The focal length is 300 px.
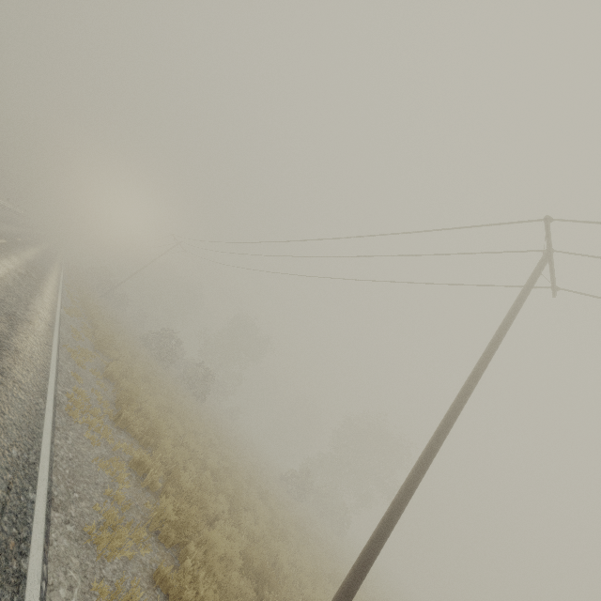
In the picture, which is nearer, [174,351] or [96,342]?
[96,342]

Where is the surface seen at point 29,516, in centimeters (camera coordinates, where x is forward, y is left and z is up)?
(357, 322, -257)

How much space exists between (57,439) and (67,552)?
8.25 feet

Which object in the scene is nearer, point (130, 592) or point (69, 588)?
point (69, 588)

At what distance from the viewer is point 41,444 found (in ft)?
16.0

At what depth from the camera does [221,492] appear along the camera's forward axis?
407 inches

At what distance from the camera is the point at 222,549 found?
20.1ft

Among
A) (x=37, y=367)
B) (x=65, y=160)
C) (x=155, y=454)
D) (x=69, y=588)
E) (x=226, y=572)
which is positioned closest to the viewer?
(x=69, y=588)

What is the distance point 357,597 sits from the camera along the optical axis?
1345 cm

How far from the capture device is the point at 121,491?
598 centimetres

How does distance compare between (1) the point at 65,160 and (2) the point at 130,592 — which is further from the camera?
(1) the point at 65,160

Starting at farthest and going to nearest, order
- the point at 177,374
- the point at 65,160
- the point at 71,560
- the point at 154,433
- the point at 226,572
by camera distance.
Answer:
the point at 65,160
the point at 177,374
the point at 154,433
the point at 226,572
the point at 71,560

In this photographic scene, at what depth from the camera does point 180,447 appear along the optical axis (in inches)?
448

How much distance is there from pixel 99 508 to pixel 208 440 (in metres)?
11.7

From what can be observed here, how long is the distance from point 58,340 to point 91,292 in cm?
2428

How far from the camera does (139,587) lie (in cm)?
398

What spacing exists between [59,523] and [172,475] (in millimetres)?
3918

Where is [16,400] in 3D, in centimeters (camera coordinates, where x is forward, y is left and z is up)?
(522, 494, -174)

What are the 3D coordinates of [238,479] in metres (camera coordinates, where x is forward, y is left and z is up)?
(14.02, 2.87, -8.35)
